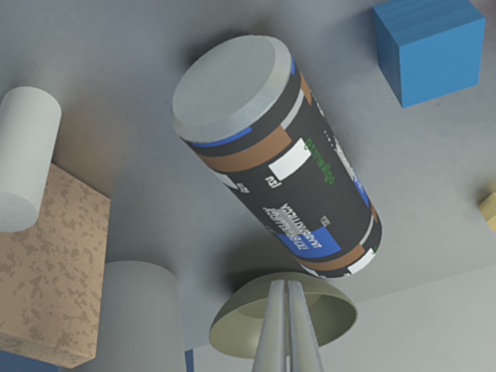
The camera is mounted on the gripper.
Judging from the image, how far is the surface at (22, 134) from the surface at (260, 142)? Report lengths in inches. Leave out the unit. 3.6
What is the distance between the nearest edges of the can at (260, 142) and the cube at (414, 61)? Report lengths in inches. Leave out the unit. 1.2
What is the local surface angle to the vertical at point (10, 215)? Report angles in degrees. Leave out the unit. 90
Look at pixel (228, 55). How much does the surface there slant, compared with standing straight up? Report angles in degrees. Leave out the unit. 0
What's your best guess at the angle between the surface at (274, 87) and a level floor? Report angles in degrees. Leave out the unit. 60
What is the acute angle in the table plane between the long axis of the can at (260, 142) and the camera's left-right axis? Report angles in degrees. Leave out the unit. 62
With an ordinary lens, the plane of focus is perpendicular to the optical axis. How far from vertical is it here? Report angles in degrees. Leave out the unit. 41
